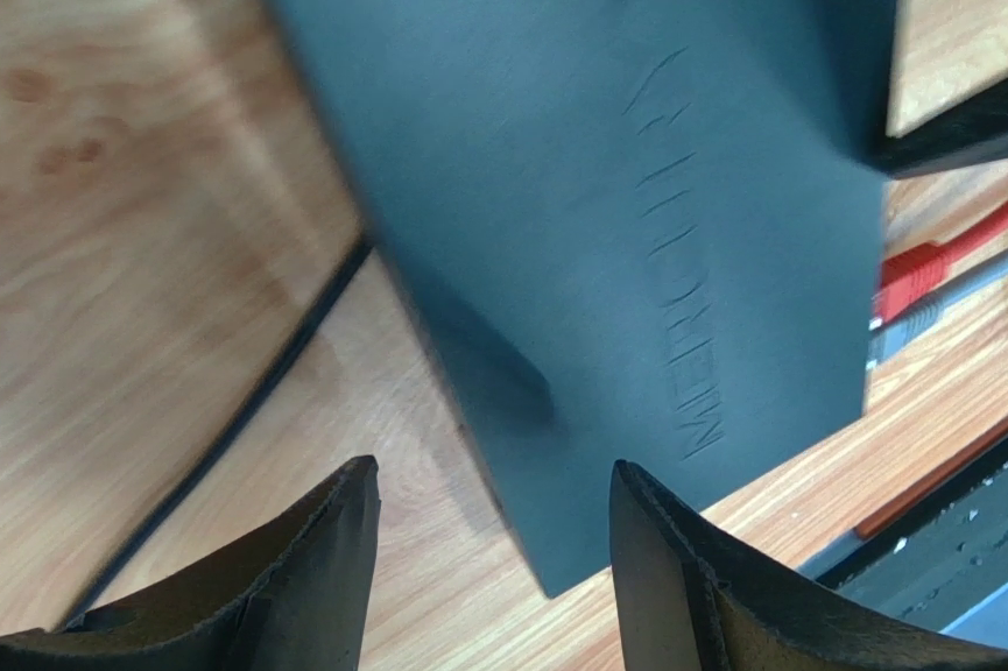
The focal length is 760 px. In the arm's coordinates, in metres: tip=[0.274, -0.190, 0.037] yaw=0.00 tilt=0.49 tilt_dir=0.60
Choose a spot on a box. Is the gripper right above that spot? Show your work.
Box: at (617, 186)
Spot straight below the gripper: (481, 463)
Error right in the image ≈ 0.024 m
Error up in the image ≈ 0.056 m
Image right, in the arm's axes = (cos(yaw), sin(yaw)) = (cos(0.00), sin(0.00)) = (1.000, 0.000)
Image up, in the arm's axes = (-sin(yaw), cos(yaw)) = (0.000, 1.000)
Move = error right · image right + error up · image up = 0.024 · (1.000, 0.000) + 0.056 · (0.000, 1.000) = (0.024, 0.056) m
Target = tip + move = (0.274, -0.190) + (0.024, 0.056) = (0.298, -0.134) m
Length of the move = √(0.024² + 0.056²) = 0.061 m
Lined up (within 0.02 m)? 0.061 ≥ 0.02, so no
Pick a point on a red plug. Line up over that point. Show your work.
Red plug: at (910, 279)
Spot straight below the gripper: (481, 463)
Error right in the image ≈ 0.132 m
Error up in the image ≈ 0.009 m
Image right, in the arm's axes = (cos(yaw), sin(yaw)) = (cos(0.00), sin(0.00)) = (1.000, 0.000)
Image up, in the arm's axes = (-sin(yaw), cos(yaw)) = (0.000, 1.000)
Move = error right · image right + error up · image up = 0.132 · (1.000, 0.000) + 0.009 · (0.000, 1.000) = (0.132, 0.009) m
Target = tip + move = (0.274, -0.190) + (0.132, 0.009) = (0.406, -0.181) m
Length of the move = √(0.132² + 0.009²) = 0.132 m
Lined up already (within 0.02 m)? 0.132 ≥ 0.02, so no
